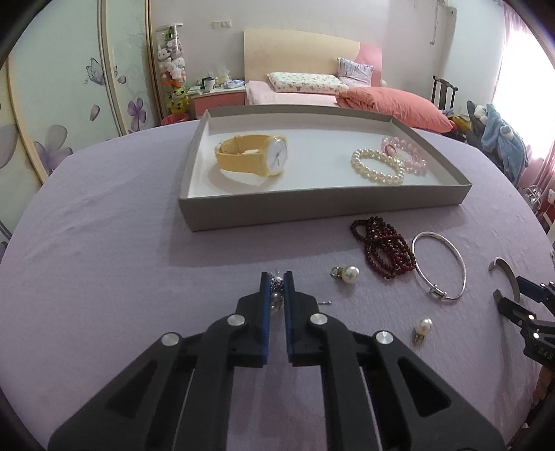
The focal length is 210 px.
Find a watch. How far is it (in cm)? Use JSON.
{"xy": [261, 155], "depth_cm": 18.1}
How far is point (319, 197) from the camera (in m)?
0.155
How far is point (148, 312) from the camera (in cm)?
11.6
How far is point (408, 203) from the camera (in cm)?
18.1
